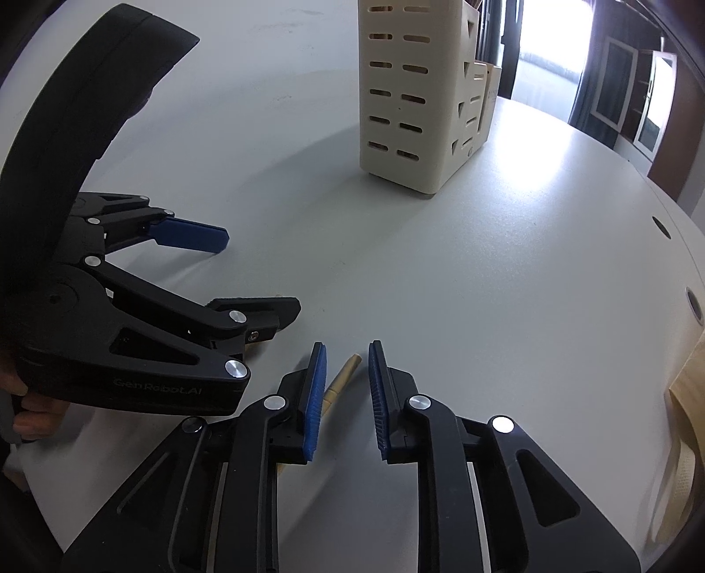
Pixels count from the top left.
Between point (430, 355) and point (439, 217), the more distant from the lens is point (439, 217).
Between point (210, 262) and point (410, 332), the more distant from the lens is point (210, 262).
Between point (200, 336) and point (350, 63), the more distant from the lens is point (350, 63).
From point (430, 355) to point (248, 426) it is 92 millimeters.
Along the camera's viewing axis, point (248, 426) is 65 millimeters out.
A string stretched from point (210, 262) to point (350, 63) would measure 1275 millimeters.
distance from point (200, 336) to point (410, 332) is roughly 98 millimeters
